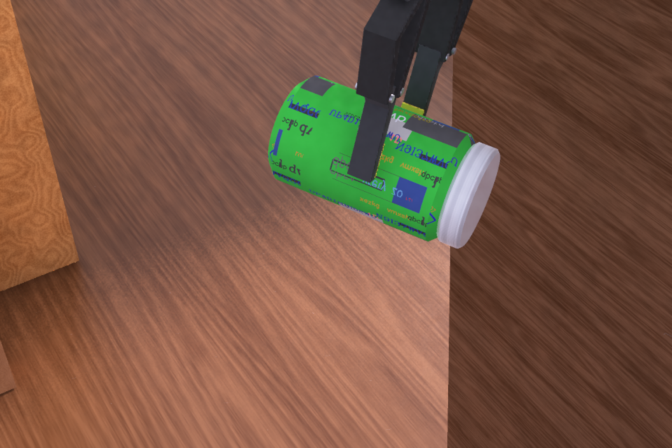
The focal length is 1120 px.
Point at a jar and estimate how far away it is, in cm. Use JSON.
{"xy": [411, 171], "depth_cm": 64.1}
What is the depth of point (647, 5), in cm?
72.2
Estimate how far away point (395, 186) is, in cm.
64.4
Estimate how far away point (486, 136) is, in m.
0.96
